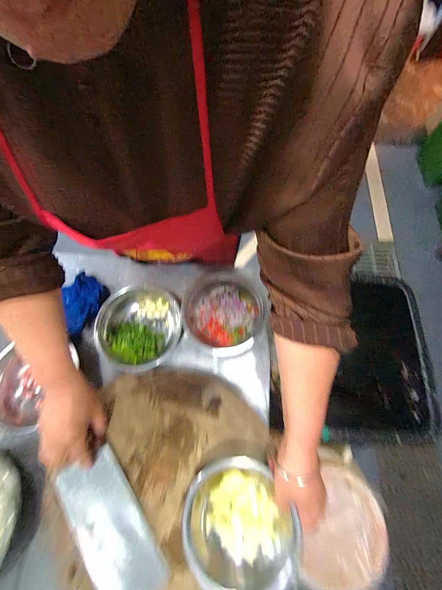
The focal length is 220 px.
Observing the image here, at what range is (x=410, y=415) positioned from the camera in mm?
602

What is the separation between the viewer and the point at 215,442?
402mm

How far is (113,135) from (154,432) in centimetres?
45.3

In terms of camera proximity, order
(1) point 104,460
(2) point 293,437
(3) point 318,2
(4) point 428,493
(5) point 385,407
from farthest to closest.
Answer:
(4) point 428,493 → (5) point 385,407 → (1) point 104,460 → (2) point 293,437 → (3) point 318,2

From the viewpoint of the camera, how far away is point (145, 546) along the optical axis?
35.4cm

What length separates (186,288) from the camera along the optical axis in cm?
53.3

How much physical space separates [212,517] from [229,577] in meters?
0.07

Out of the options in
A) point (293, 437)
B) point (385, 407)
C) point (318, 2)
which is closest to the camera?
point (318, 2)

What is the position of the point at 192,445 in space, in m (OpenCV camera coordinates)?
(-0.052, 0.276, 0.406)

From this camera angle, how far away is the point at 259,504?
35.3cm

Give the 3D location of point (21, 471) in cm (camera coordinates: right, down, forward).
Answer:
(-36.4, 32.1, 40.4)

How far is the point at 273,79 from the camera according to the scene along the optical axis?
0.15 meters

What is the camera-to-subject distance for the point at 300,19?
0.13m

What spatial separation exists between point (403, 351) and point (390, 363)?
0.177 feet

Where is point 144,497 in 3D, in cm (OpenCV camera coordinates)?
(-13.0, 34.7, 38.0)

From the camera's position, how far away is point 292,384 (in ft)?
0.99

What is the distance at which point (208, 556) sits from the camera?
1.040 feet

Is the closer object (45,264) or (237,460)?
(45,264)

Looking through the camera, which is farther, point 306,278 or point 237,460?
point 237,460

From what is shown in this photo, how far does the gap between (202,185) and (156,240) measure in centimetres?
11.3

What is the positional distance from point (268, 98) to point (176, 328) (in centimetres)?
41.7

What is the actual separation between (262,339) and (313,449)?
0.774 feet

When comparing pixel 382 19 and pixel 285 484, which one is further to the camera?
pixel 285 484
